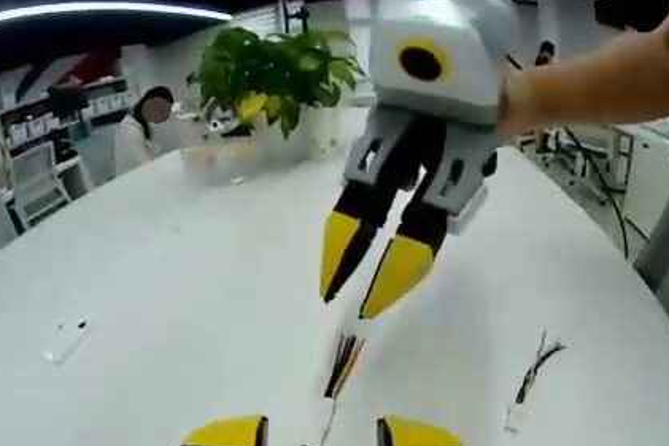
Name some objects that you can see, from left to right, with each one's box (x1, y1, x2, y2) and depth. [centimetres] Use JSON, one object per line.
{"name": "small white plastic piece", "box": [43, 321, 91, 365], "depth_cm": 25.7}
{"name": "computer monitor", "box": [46, 86, 87, 119], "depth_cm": 272.7}
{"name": "gray chair", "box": [73, 127, 116, 184], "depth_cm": 175.6}
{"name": "green potted plant", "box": [188, 27, 364, 138], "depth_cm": 55.7}
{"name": "small white plastic piece", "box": [504, 403, 526, 433], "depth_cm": 16.7}

